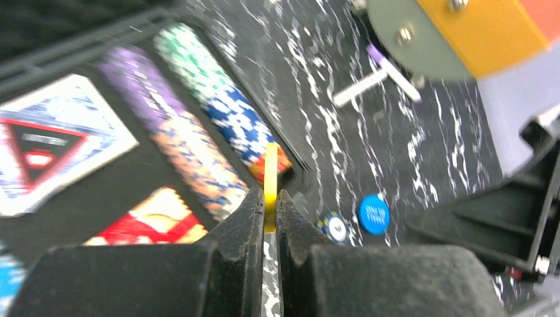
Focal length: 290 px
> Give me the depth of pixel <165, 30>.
approx. 26 cm
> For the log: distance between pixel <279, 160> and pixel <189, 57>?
approx. 12 cm
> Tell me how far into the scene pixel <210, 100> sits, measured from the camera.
approx. 25 cm
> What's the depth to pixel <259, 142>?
approx. 26 cm
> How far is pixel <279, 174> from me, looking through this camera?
approx. 28 cm
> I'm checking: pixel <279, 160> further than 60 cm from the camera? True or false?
false
